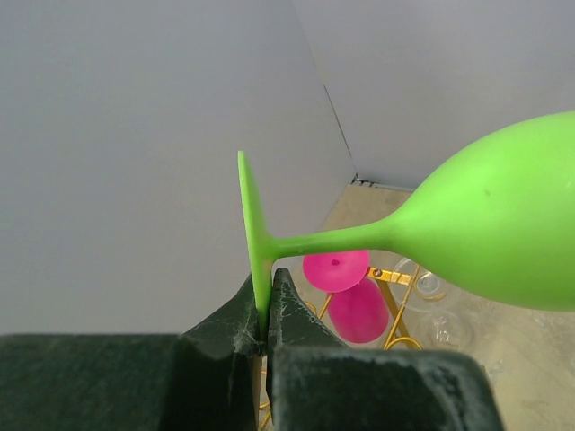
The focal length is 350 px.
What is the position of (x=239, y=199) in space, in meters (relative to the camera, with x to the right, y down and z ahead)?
(-0.104, -0.037, 0.696)

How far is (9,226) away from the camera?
420 millimetres

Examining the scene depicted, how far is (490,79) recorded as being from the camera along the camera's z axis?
2.004 ft

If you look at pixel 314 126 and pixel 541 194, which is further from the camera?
pixel 314 126

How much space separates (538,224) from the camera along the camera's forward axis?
105 millimetres

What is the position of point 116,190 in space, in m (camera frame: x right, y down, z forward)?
(-0.258, -0.041, 0.510)

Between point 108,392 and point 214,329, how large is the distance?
54 millimetres

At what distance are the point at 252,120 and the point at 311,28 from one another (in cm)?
24.7

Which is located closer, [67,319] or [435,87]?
[67,319]

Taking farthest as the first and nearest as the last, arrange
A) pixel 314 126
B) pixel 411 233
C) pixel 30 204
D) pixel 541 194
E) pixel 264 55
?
pixel 314 126 > pixel 264 55 > pixel 30 204 > pixel 411 233 > pixel 541 194

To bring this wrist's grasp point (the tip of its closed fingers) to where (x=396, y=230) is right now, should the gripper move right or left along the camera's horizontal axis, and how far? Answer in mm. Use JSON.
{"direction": "right", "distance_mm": 48}

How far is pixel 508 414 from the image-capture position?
20.09 inches

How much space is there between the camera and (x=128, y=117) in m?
0.505

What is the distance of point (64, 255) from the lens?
0.472m

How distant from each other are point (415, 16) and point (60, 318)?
2.420 feet

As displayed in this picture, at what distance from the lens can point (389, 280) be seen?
0.355 metres

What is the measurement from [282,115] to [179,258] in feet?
1.196

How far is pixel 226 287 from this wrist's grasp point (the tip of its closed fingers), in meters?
0.585

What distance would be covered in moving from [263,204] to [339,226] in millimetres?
235

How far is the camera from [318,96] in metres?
0.821

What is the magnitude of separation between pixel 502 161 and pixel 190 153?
0.545m

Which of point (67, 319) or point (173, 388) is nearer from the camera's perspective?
point (173, 388)

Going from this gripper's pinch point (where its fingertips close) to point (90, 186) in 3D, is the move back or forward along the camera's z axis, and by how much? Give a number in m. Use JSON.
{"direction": "forward", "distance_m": 0.334}

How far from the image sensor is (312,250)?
5.14 inches

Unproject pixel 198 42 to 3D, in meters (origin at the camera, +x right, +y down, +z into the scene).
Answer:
(-0.153, -0.287, 0.566)

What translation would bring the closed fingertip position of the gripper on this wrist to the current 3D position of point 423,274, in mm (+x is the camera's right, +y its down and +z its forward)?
(137, 30, 192)

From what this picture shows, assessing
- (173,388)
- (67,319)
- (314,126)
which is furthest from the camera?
(314,126)
